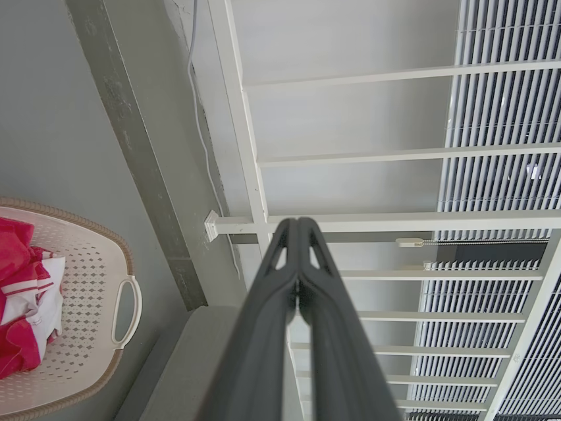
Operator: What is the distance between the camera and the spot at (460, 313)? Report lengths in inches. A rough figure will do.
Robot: about 43in
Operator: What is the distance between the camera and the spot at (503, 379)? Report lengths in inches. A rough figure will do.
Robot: about 45in
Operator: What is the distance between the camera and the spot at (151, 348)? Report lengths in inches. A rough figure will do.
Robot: about 31in
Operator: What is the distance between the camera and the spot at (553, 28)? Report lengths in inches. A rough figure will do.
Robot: about 25in
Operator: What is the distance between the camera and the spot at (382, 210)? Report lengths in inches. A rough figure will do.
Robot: about 46in
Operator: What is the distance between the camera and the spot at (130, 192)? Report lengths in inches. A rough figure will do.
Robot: about 29in
